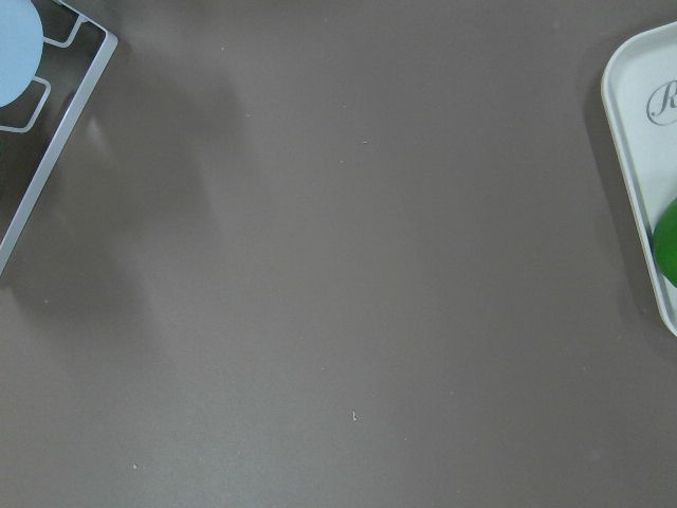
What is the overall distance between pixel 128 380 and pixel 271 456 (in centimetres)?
13.0

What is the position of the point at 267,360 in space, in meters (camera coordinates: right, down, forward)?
(-0.056, 0.080, 0.382)

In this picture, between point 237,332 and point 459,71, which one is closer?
point 459,71

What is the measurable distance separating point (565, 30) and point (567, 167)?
0.09 metres

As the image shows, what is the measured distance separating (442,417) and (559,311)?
0.380ft

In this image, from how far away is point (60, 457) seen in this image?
0.41m

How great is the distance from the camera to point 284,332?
0.38 meters

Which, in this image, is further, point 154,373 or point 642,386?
point 154,373

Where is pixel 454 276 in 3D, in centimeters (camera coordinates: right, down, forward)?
(8.5, 1.5, 36.1)

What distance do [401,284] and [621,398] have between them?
0.18 meters

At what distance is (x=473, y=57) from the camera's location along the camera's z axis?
1.138 ft

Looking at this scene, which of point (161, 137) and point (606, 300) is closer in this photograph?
point (606, 300)

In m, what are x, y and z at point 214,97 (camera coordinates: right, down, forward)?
(-0.093, -0.119, 0.368)

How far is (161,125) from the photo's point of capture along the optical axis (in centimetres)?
37.4

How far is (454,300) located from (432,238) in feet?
0.16

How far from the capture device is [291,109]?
363 millimetres

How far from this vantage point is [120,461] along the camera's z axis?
40.2 centimetres

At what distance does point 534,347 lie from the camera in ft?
1.18

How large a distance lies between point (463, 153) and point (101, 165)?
27.6 cm

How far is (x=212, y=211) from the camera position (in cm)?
37.6

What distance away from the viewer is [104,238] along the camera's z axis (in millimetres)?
387
